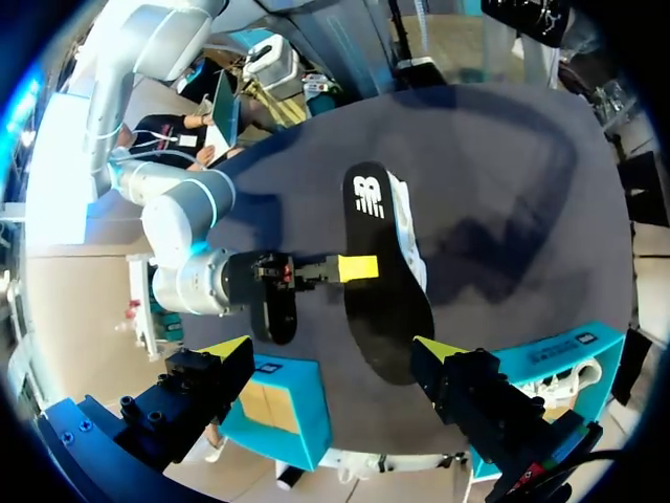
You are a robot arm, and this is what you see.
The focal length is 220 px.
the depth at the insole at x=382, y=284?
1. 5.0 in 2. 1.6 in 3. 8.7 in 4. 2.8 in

3. 8.7 in

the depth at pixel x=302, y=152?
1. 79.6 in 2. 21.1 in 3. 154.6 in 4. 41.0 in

2. 21.1 in

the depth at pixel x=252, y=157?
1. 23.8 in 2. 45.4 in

1. 23.8 in

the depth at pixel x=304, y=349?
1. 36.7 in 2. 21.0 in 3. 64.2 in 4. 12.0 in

2. 21.0 in

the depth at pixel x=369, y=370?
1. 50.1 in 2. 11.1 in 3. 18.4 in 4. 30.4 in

3. 18.4 in

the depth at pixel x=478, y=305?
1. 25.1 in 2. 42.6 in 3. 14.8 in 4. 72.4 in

3. 14.8 in

